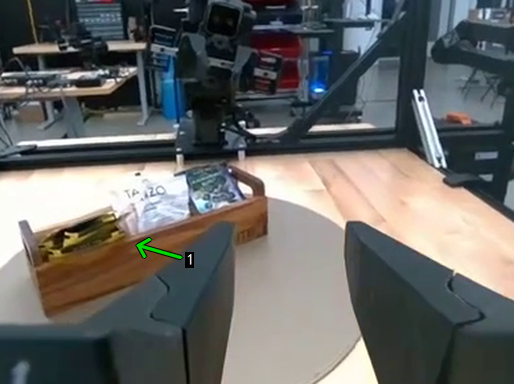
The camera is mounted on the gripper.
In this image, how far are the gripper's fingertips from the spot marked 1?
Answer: 12.4 inches.
